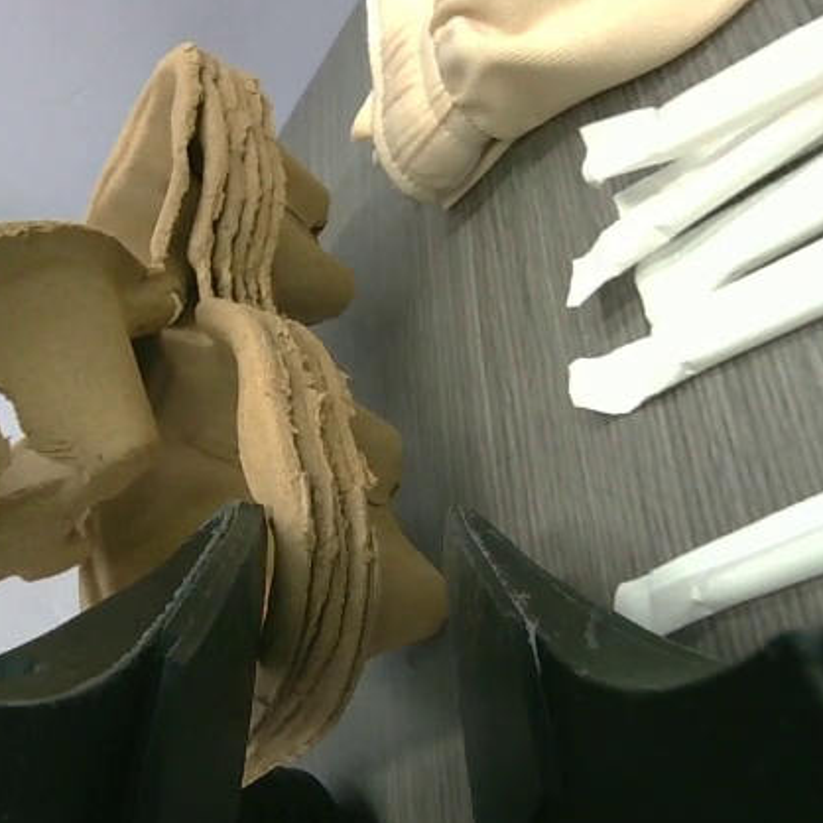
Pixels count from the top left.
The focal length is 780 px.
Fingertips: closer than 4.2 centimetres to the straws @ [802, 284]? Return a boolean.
False
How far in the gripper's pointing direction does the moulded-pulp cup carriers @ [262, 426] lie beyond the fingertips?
Approximately 0.4 inches
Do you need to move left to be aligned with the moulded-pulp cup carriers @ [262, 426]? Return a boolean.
True
